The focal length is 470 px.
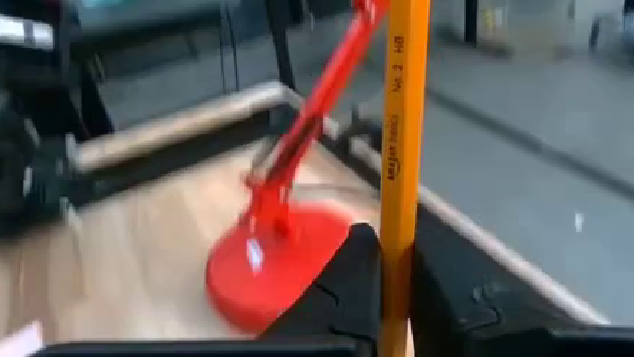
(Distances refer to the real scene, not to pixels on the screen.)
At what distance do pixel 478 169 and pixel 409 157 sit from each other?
2.051 metres

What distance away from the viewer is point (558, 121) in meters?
2.237

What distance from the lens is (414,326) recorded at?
85 millimetres

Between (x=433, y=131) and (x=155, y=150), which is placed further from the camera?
(x=433, y=131)

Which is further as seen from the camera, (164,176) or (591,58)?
(591,58)

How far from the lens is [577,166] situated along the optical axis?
1923mm

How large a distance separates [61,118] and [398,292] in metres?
0.929

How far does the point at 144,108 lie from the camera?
2989 millimetres

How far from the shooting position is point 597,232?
1.598 metres

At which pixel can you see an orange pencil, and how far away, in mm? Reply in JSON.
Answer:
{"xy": [394, 62], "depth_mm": 82}

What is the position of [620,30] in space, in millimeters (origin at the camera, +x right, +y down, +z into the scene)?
(1840, -894, 2680)

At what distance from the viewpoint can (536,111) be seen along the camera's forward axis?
2.347 metres

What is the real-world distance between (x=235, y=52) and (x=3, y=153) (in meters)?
3.219

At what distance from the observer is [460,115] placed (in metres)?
2.423

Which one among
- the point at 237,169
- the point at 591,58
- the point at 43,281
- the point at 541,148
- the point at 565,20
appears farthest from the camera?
the point at 565,20

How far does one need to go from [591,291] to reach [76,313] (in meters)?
1.463

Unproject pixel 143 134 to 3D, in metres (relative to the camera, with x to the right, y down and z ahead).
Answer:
(-0.264, -0.068, 0.726)

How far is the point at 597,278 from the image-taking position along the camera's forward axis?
1.443 m
